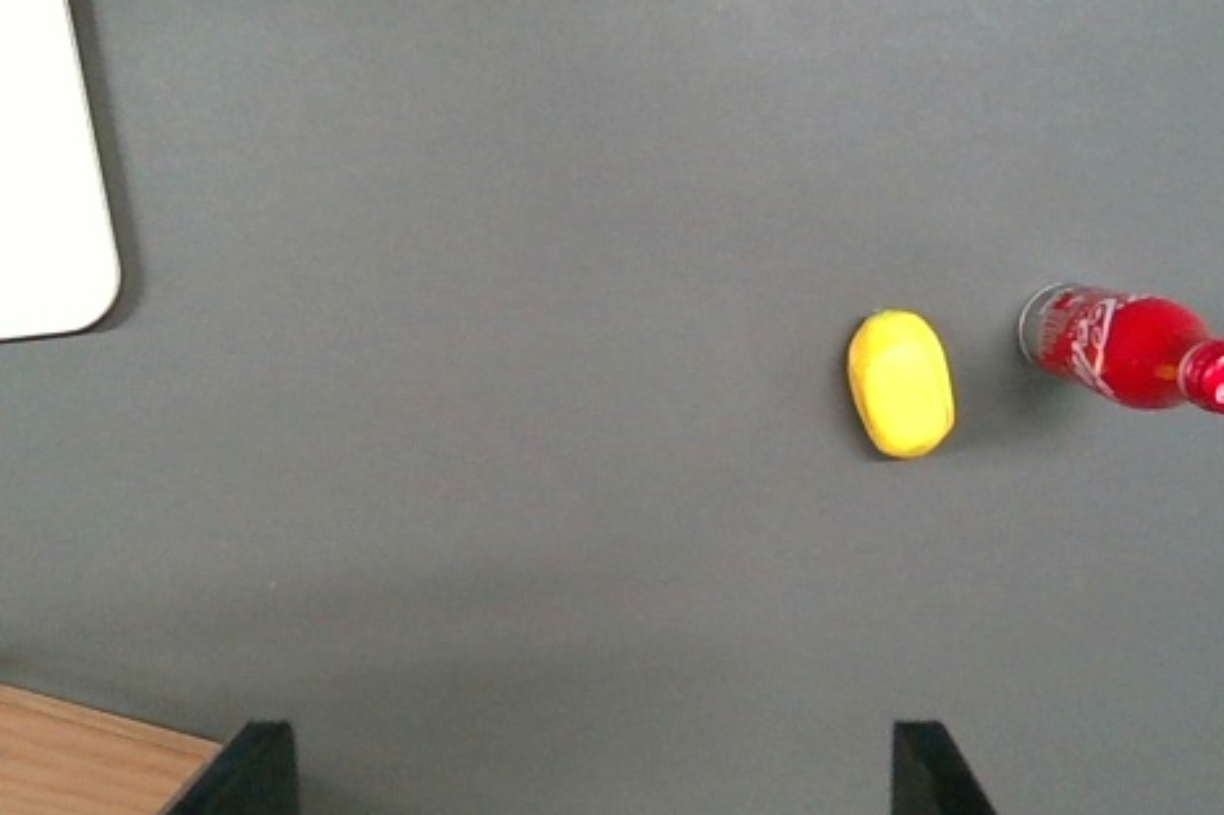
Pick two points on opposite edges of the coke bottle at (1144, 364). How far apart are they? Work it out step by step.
Actual size ≈ 5.1 cm
Endpoints: (1137, 408), (1155, 296)
Apparent size = √((1155 - 1137)² + (408 - 296)²) = 113 px
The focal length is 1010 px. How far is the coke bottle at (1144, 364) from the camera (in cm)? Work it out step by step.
Distance = focal length · actual size / apparent size = 1010 · 5.1 / 113 = 45.6 cm
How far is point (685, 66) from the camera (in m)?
0.547
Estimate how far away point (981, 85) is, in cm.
54.6
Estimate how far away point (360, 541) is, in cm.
59.3
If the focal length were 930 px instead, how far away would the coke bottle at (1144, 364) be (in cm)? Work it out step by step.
Distance = focal length · actual size / apparent size = 930 · 5.1 / 113 = 42.0 cm
